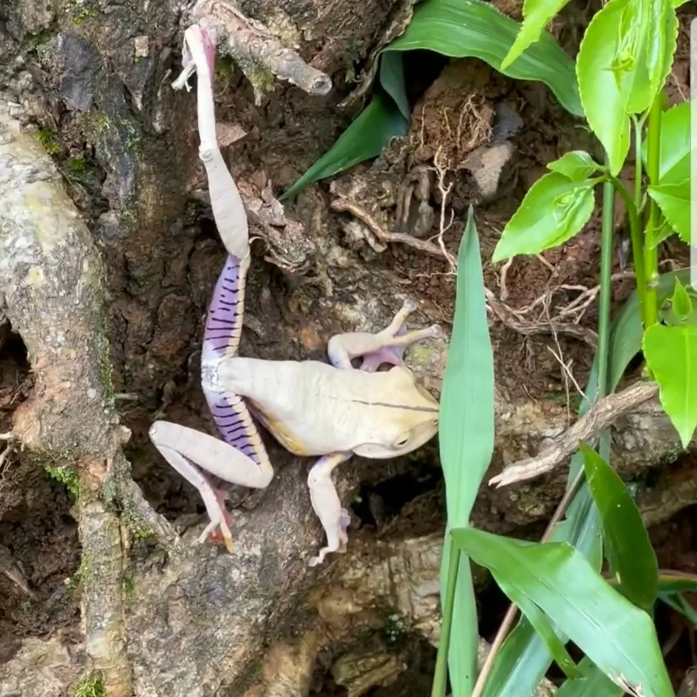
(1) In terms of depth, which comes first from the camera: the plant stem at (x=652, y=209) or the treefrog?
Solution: The plant stem, I think.
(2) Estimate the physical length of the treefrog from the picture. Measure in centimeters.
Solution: Estimated 18.2 cm.
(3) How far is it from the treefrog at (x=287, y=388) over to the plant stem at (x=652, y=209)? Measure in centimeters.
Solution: About 13.5 cm apart.
